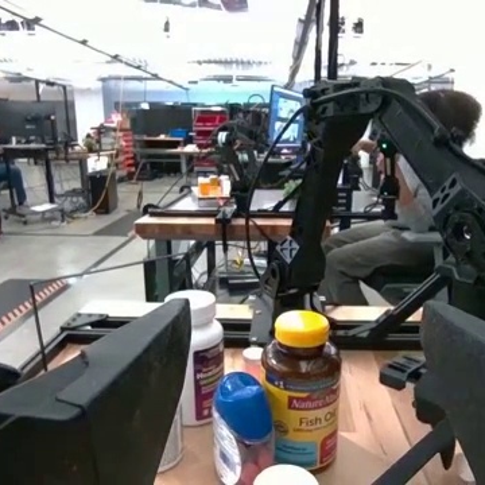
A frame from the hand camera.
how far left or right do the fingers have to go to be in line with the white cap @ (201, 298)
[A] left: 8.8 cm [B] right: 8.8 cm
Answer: [A]
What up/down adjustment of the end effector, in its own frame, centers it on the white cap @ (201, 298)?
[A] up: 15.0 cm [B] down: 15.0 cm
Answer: [B]
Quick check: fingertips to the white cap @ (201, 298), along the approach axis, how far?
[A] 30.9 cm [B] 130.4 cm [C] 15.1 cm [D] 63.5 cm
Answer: [A]
